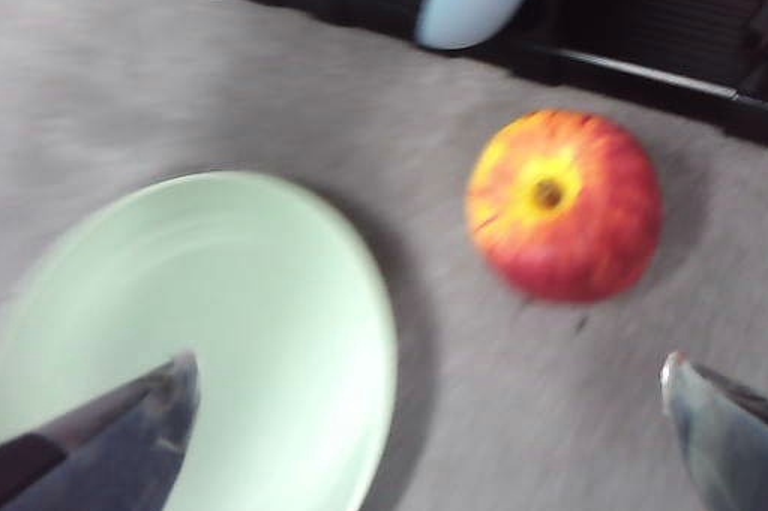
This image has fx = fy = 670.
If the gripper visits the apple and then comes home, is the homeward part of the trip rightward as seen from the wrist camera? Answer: no
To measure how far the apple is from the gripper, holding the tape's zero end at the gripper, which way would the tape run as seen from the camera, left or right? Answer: right
